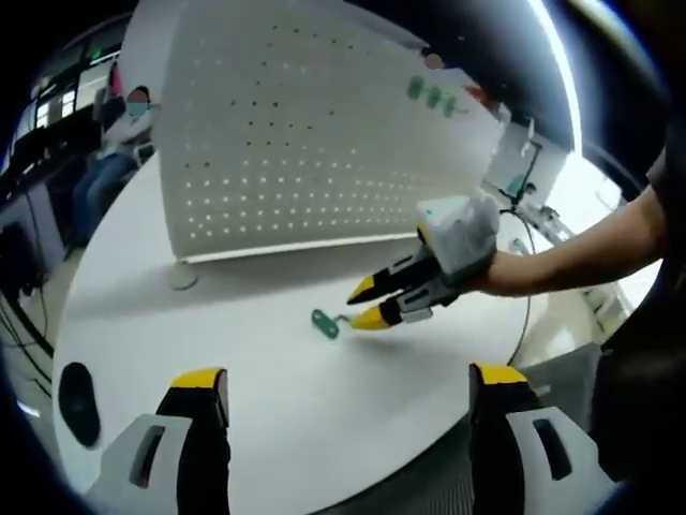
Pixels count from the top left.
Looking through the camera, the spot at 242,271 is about 12.3 inches away.
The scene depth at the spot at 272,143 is 9.8 inches.
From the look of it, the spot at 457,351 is 11.7 inches from the camera.
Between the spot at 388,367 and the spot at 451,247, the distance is 6.5 inches.
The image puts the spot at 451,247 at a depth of 7.0 inches.
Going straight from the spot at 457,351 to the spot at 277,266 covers 12.1 inches.
